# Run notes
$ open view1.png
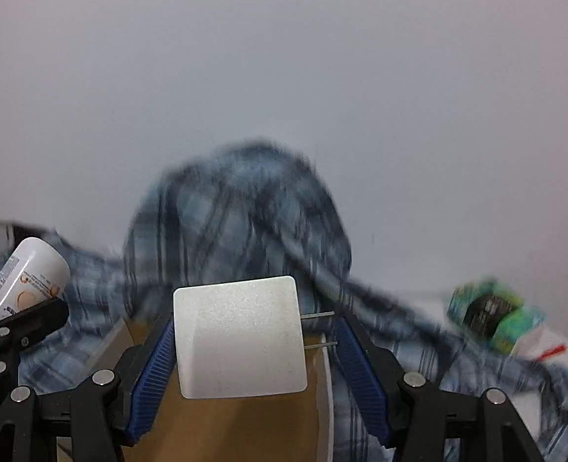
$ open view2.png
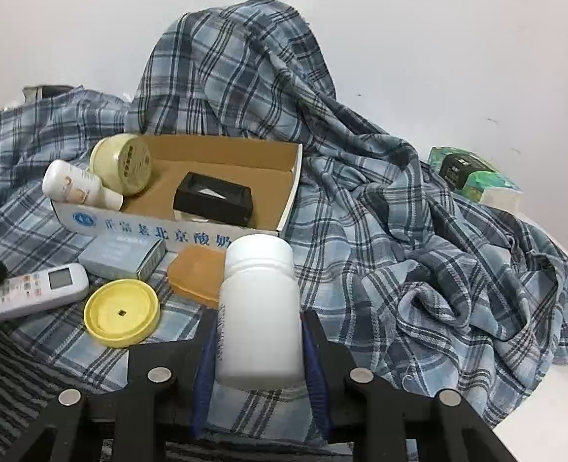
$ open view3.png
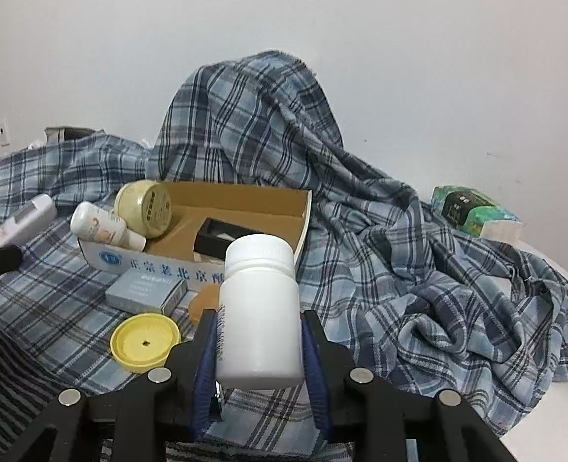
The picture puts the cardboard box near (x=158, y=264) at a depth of 10.6 inches.
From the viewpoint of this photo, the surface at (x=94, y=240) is 10.9 inches away.
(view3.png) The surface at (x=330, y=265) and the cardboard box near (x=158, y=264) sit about 6.8 inches from each other.
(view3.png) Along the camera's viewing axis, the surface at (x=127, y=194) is 12.8 inches out.
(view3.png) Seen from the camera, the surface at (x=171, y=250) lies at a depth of 13.5 inches.
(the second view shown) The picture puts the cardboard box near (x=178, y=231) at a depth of 9.4 inches.
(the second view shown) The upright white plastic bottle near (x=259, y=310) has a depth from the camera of 4.0 inches.
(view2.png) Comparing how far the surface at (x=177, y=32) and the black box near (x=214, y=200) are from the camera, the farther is the surface at (x=177, y=32).
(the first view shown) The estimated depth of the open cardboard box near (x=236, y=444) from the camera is 8.8 inches.
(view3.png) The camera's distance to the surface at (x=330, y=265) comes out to 12.3 inches.
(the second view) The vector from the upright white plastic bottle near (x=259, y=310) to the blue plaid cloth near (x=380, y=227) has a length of 8.5 inches.
